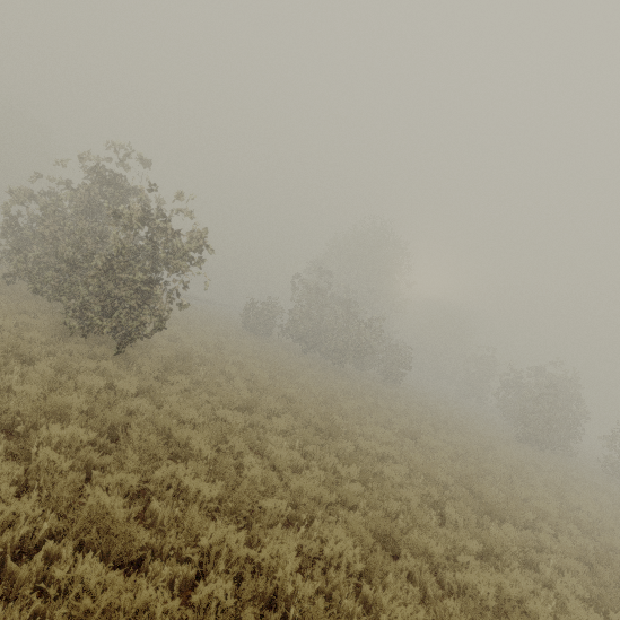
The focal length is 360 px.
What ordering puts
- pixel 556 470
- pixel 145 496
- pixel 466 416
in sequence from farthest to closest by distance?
pixel 466 416 → pixel 556 470 → pixel 145 496

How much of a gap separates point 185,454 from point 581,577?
8.56 metres

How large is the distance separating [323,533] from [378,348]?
88.1 feet

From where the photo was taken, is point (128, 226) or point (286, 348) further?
point (286, 348)

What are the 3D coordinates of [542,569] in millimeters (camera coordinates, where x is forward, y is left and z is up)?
(8029, -5093, -5695)

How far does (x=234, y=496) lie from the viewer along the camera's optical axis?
238 inches

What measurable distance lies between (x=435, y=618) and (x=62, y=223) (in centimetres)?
1585

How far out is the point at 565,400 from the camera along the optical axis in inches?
1158

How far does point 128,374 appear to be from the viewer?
10.4 metres

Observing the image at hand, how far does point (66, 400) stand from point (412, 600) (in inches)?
264

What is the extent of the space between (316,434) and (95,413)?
674 cm

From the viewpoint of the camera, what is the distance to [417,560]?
6.27 m

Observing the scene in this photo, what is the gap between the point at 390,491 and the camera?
8.79m

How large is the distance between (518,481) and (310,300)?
63.9 feet

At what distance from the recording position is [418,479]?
1062 centimetres

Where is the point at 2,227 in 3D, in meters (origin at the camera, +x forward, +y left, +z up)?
(14.98, 12.88, 3.44)

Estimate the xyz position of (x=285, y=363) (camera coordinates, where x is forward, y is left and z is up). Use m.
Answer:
(22.52, 1.55, -3.32)

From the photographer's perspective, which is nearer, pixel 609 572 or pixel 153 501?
pixel 153 501

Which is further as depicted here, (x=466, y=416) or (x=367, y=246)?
(x=367, y=246)

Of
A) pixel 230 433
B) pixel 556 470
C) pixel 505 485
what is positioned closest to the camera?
pixel 230 433

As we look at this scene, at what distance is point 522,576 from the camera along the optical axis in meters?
6.77

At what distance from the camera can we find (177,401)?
31.7 feet
